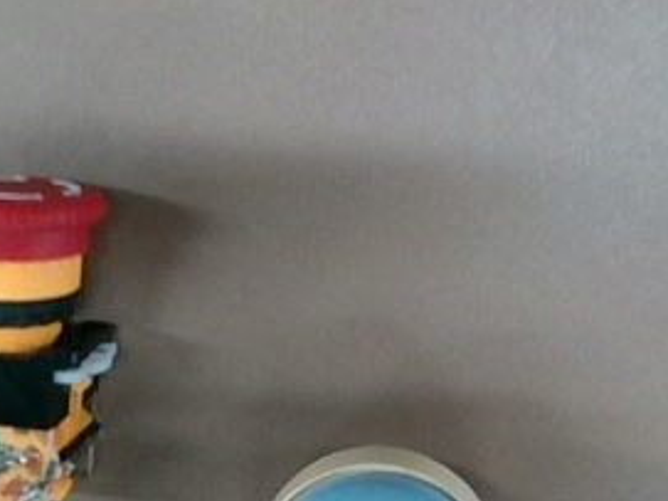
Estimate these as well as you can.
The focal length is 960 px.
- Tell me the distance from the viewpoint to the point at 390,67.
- The depth is 23.9 cm.
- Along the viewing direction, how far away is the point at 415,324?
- The depth is 24.7 cm.
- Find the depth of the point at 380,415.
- It's about 25.2 cm away.
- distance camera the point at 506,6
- Maybe 23.3 cm.
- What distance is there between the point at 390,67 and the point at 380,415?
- Around 9.0 cm.
